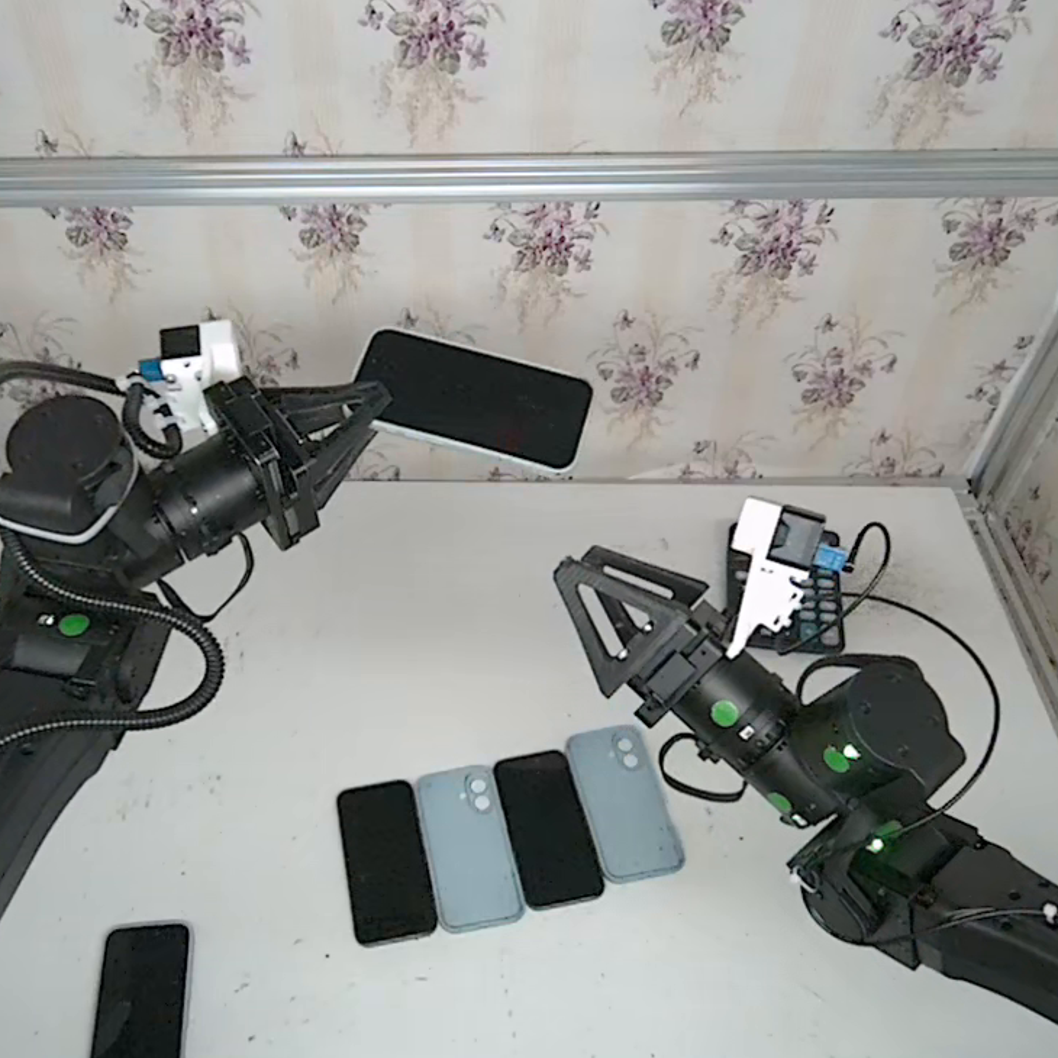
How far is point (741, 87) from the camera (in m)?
0.967
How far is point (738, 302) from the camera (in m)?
1.131
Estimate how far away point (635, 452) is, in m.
1.266
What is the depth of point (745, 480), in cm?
129.1
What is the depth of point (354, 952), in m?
0.885
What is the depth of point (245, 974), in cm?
86.4
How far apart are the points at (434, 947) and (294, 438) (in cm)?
48.0
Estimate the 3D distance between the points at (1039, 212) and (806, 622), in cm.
46.3
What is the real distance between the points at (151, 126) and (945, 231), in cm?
78.8
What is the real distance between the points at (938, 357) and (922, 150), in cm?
24.8
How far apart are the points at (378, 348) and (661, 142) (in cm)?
49.5
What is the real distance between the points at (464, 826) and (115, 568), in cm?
49.7
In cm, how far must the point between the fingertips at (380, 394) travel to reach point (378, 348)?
3.9
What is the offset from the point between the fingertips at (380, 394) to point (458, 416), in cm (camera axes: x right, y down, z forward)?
4.9, 1.4, -0.4
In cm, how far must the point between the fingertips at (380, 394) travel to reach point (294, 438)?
7.1
